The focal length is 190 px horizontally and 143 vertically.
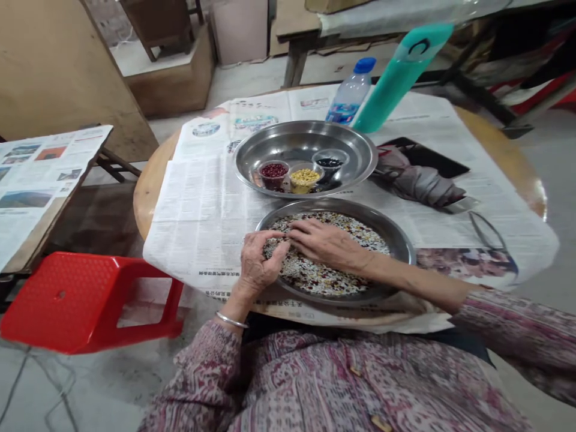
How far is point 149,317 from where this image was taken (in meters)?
0.699

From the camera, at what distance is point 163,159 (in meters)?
0.511

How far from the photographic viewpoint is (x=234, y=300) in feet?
0.984

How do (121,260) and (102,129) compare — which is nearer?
(121,260)

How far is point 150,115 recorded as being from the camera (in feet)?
4.949

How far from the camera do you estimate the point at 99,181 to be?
1.077 meters

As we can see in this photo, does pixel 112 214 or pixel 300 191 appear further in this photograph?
pixel 112 214

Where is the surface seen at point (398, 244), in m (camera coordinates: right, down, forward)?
(0.172, 0.066, 0.416)

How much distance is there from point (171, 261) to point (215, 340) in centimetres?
20.4

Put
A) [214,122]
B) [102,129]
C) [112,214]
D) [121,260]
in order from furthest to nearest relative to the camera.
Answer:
[112,214] > [102,129] > [214,122] > [121,260]

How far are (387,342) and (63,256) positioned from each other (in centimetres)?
82.3

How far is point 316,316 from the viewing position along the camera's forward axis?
35.0cm

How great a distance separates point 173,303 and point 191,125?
2.877 feet

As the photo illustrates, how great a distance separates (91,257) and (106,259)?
2.21 inches

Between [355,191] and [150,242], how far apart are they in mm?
479

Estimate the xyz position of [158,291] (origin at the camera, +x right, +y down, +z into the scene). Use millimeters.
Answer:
(-605, 495, 769)

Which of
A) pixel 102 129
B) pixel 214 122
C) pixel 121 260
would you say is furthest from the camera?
pixel 102 129

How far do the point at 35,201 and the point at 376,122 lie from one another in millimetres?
1139

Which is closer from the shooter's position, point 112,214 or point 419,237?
point 419,237

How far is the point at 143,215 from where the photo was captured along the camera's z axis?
1.311 ft

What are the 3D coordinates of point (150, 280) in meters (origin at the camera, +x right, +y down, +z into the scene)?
(-0.661, 0.435, 0.777)

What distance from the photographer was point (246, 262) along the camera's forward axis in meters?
0.315

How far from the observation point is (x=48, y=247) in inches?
18.48
